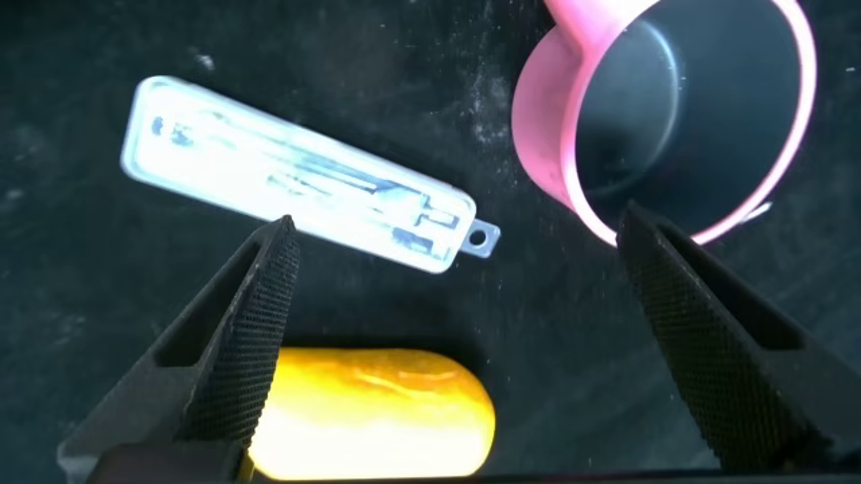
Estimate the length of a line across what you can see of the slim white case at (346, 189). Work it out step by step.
Physical size ≈ 12.6 cm
Edges: (130, 121), (469, 228)
Size in pixels = √((469 − 130)² + (228 − 121)²) = 355 px
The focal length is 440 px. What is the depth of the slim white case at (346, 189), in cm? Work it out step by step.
Distance from the camera = focal length × physical size ÷ size in pixels = 440 × 12.6 ÷ 355 = 15.6 cm
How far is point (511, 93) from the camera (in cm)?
17.4
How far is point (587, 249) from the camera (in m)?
0.21
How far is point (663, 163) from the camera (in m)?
0.19
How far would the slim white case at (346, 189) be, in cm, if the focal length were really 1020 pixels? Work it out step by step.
Distance from the camera = focal length × physical size ÷ size in pixels = 1020 × 12.6 ÷ 355 = 36.2 cm
